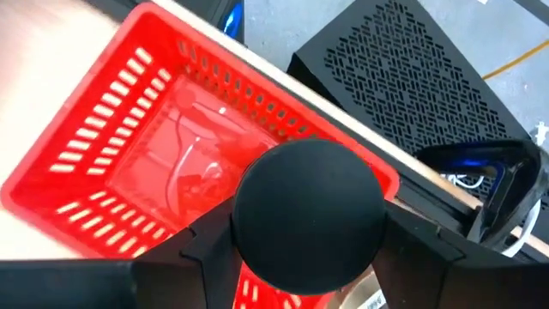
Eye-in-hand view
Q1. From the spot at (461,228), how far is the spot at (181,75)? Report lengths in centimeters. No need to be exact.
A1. 21 cm

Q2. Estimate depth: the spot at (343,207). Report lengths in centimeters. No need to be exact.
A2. 8 cm

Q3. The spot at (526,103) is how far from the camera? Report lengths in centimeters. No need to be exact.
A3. 113 cm

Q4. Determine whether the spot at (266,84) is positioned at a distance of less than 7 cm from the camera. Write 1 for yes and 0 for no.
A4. 0

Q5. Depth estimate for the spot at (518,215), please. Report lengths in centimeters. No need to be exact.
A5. 17 cm

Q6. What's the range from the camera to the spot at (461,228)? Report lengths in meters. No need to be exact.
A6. 0.18 m

